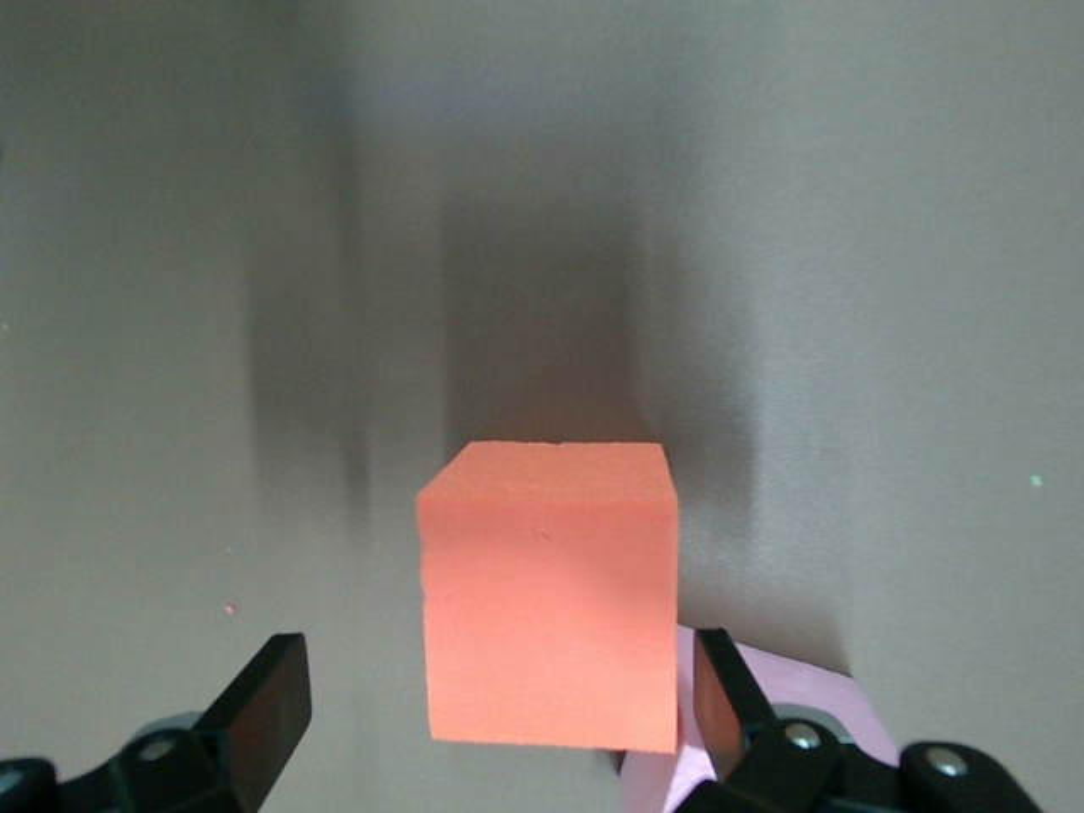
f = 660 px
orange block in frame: Yep.
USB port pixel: Not in the image.
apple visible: Nope.
